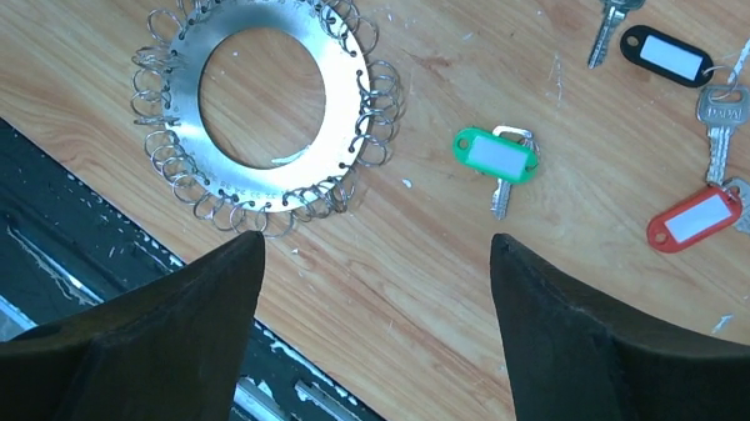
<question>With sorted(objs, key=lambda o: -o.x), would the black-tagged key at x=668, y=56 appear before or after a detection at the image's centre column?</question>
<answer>before</answer>
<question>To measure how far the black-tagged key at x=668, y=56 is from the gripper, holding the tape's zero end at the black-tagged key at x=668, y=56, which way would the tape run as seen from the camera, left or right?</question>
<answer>left</answer>
